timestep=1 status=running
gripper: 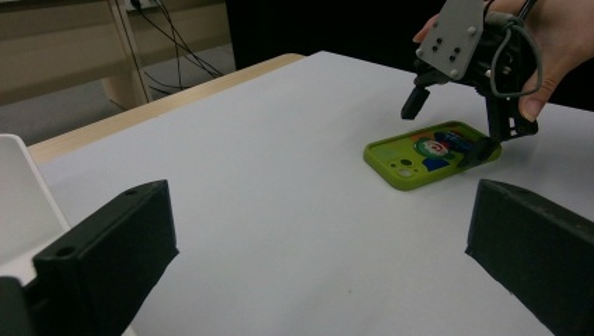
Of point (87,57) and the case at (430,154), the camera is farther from point (87,57).
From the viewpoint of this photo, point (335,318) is 20.6 centimetres away.
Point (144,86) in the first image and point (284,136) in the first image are 153.0 centimetres apart.
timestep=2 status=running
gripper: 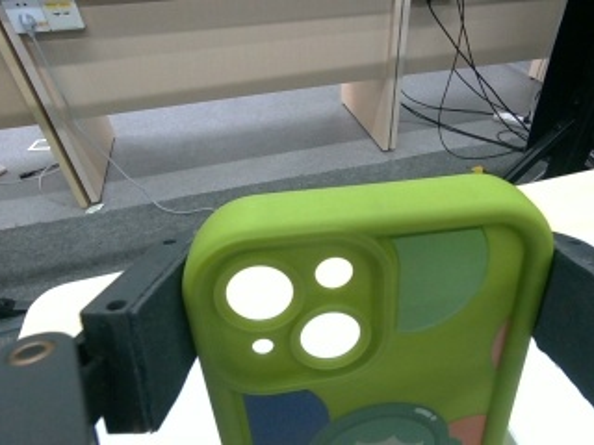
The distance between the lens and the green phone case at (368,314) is 7.4 centimetres.
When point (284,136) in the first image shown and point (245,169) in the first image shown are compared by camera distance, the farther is point (284,136) in the first image shown.
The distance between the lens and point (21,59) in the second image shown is 126.7 centimetres.
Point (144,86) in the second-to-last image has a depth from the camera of 163.2 centimetres.
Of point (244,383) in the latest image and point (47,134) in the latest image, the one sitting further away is point (47,134) in the latest image.
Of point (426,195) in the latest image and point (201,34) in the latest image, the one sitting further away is point (201,34) in the latest image.
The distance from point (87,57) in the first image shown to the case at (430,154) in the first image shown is 161.2 centimetres.
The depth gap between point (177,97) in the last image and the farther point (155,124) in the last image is 72.1 centimetres.
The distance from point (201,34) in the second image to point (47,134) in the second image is 62.0 centimetres.
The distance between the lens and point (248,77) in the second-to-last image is 59.7 centimetres.
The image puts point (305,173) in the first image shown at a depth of 33.4 centimetres.
